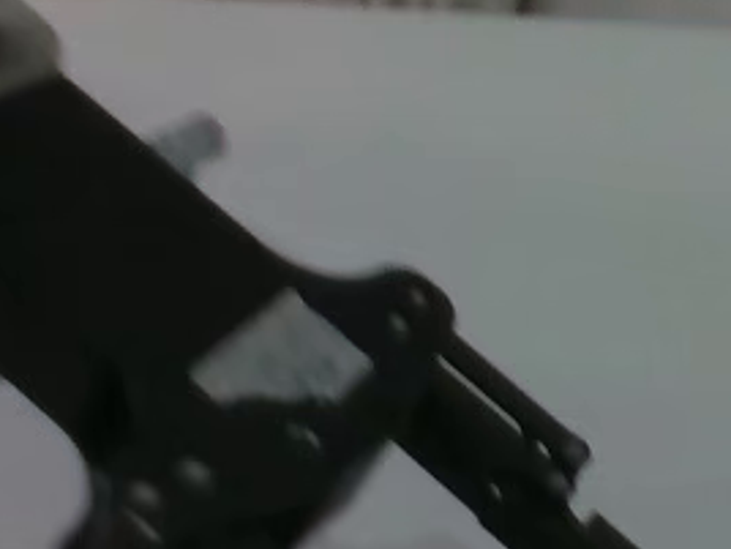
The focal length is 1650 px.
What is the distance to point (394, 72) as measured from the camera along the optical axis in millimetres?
576

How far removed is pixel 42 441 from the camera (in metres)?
0.401

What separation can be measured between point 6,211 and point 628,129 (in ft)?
1.119

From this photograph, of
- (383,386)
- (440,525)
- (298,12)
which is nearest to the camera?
(383,386)

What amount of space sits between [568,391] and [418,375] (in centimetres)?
19.1

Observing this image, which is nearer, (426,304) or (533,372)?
(426,304)

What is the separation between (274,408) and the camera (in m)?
0.242

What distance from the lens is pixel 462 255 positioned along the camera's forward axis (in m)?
0.489

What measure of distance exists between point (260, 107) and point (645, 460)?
0.192 metres

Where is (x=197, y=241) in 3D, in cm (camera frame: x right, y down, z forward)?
(-2.6, -0.5, 26.3)

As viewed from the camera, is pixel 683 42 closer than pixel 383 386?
No

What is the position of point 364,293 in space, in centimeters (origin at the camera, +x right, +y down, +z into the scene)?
(0.0, 0.3, 26.2)

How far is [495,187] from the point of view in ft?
1.712

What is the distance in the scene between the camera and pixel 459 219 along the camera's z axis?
1.653 feet

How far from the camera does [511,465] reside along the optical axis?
0.267 metres

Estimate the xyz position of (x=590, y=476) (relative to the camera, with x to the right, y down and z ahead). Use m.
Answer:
(0.056, 0.051, 0.413)

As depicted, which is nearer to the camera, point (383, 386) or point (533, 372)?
point (383, 386)

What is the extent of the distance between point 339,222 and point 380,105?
0.075 meters

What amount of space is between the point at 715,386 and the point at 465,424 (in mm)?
201

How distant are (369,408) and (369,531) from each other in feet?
0.483

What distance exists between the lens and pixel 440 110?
1.833ft

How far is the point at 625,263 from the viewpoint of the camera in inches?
19.52

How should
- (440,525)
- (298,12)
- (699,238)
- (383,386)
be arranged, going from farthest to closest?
(298,12) → (699,238) → (440,525) → (383,386)
